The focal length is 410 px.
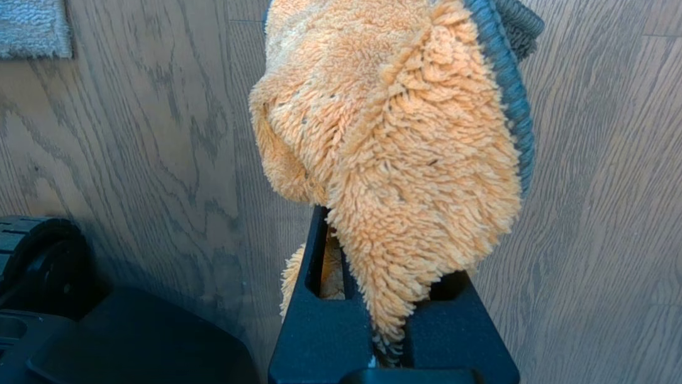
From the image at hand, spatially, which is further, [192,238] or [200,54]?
[192,238]

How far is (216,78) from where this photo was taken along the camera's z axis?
398 millimetres

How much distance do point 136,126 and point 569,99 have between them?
1.459 feet

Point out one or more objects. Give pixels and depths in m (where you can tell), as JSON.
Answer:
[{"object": "ribbed wheel", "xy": [16, 255], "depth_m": 0.380}, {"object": "orange shaggy cloth", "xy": [392, 142]}, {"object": "dark base housing", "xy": [122, 349], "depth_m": 0.385}]

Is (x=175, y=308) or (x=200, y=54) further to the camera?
(x=175, y=308)

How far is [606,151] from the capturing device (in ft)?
1.403

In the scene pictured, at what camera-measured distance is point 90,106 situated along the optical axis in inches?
16.24

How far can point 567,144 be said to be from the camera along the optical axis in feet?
1.393

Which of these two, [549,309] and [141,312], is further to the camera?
[549,309]

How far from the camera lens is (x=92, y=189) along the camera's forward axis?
0.455 metres

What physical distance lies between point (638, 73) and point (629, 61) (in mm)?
17

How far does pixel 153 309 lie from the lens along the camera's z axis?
0.467m

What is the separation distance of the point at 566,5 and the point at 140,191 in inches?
18.61

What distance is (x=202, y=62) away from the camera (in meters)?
0.391

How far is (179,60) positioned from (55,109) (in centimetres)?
14.8

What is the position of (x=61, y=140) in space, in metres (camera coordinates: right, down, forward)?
(-0.301, -0.056, 0.429)

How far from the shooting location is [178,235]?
1.577 feet

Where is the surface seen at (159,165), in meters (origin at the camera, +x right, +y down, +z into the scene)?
(-0.199, -0.029, 0.441)
